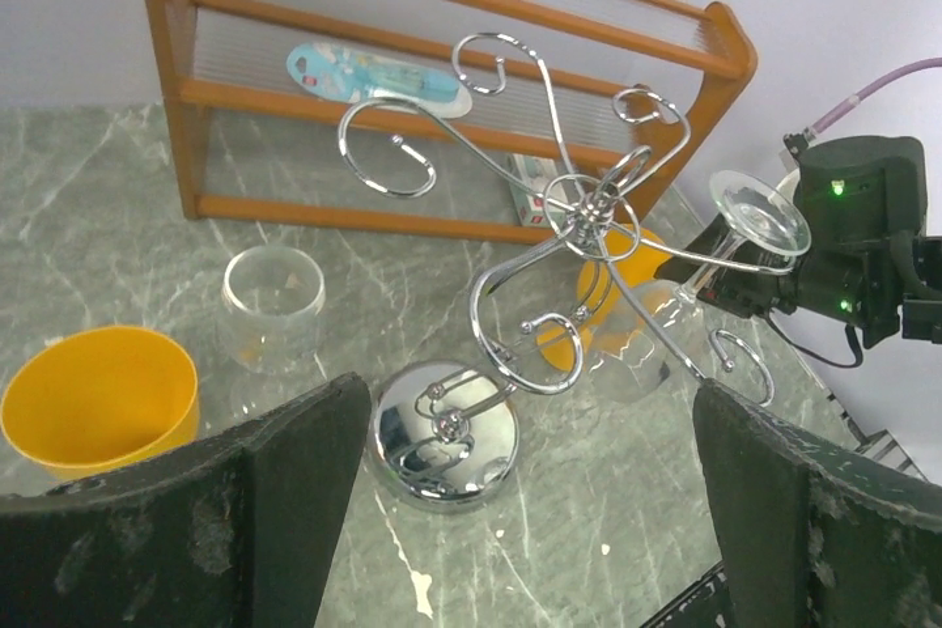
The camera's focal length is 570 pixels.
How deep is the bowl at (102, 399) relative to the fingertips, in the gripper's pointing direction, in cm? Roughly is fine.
10 cm.
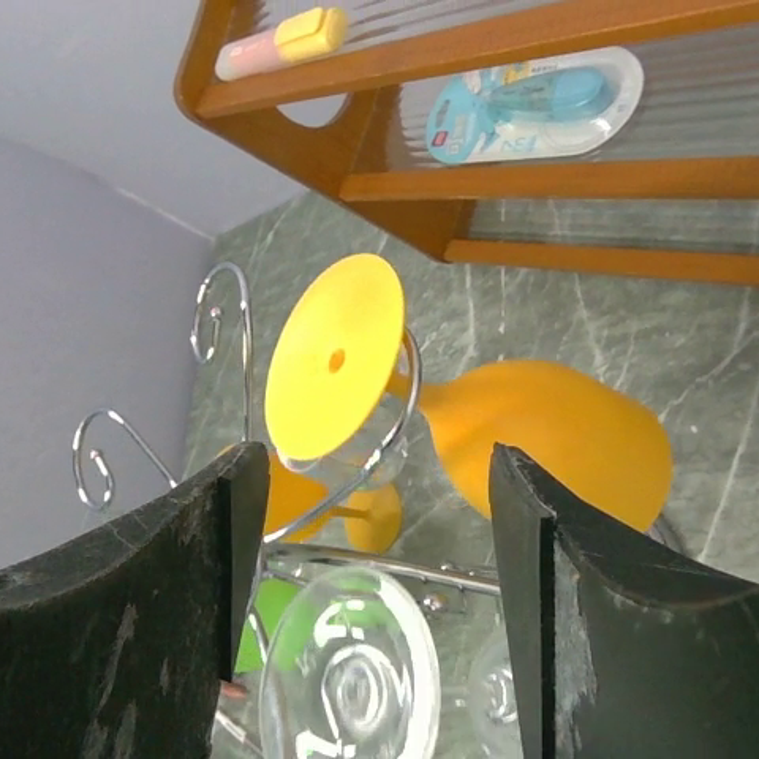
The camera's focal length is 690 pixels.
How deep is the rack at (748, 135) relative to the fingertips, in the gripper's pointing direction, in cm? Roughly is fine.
28 cm.
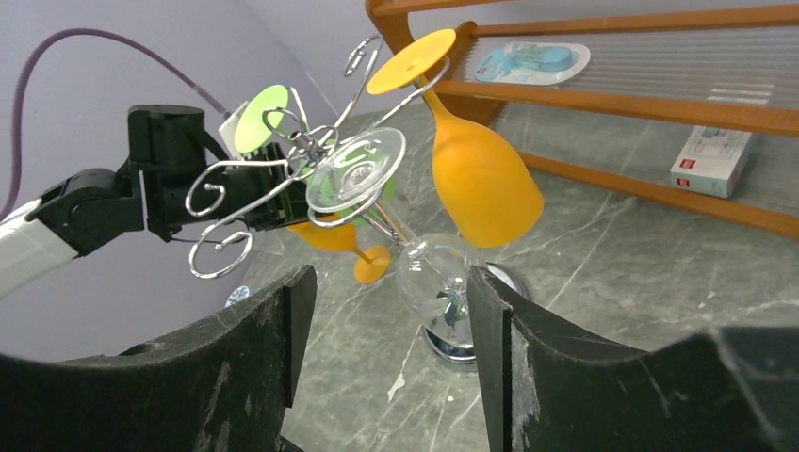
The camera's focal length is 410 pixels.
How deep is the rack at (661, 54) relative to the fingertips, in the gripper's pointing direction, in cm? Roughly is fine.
33 cm.
